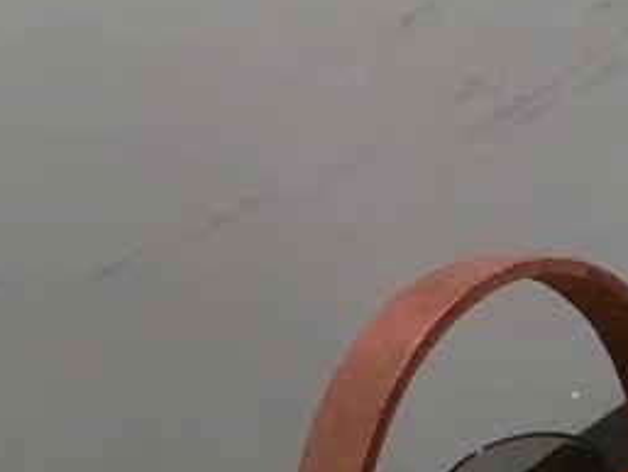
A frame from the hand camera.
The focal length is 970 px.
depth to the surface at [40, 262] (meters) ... 0.387
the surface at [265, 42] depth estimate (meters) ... 0.401
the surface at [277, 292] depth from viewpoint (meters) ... 0.425
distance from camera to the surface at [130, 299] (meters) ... 0.403
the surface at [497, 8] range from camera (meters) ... 0.436
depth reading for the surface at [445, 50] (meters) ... 0.431
